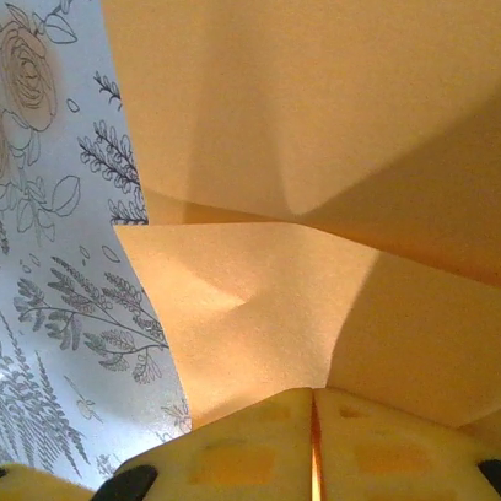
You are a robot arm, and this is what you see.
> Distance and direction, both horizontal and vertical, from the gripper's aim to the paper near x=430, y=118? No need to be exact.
right by 1 cm and up by 6 cm
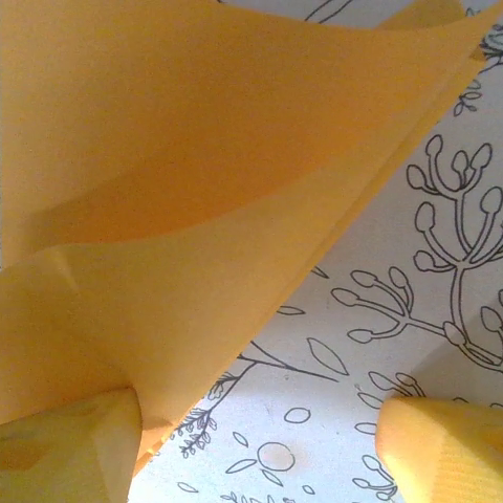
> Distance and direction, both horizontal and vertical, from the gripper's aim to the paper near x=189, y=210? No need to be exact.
left by 2 cm and up by 4 cm
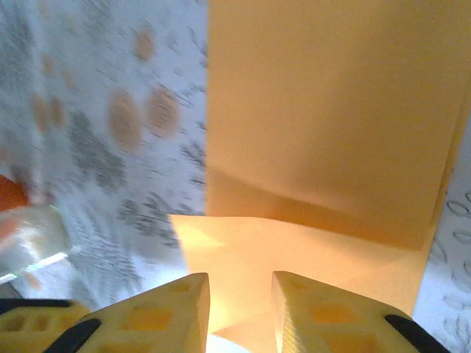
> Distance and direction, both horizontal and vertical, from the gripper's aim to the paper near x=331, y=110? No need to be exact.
right by 3 cm and up by 5 cm
